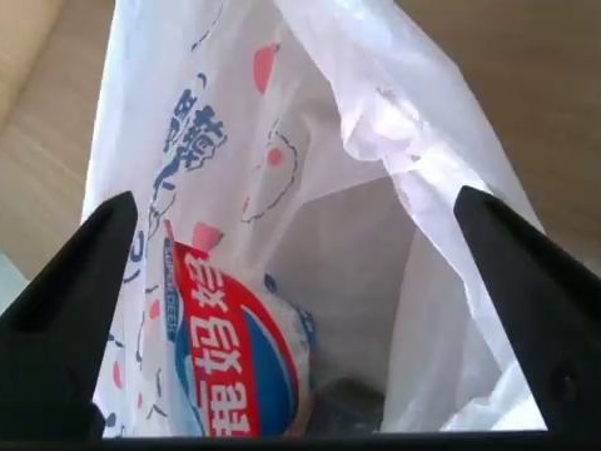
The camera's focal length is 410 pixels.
<question>Looking at this photo, would you say the point at <319, 290> is nearer to the camera than the point at <45, 24>?</question>
<answer>yes</answer>
<question>camera to the point at <587, 44> distance pls</question>
<answer>Estimated at 279mm.</answer>
<question>Which is closer to where the photo was taken from, the point at <282, 277> or the point at <31, 266>?</question>
<answer>It's the point at <282, 277>.</answer>
